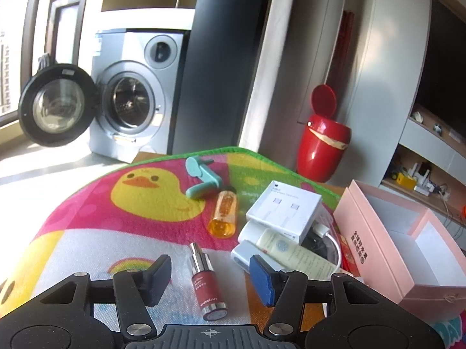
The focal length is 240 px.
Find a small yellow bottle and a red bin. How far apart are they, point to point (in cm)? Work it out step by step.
Small yellow bottle: at (222, 225), depth ≈ 26.2 cm
Red bin: at (325, 139), depth ≈ 103.3 cm
Gap in the image plane ≈ 63.2 cm
Depth gap = 103.3 − 26.2 = 77.1 cm
Straight-line distance = √(gap in the image plane² + depth gap²) = √(63.2² + 77.1²) = 99.7 cm
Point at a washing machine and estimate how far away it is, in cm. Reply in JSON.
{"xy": [127, 100], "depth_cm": 131.0}
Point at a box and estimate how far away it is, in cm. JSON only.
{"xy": [284, 207], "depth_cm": 26.3}
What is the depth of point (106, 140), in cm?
138.5
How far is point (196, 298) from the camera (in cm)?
19.1
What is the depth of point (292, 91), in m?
1.175
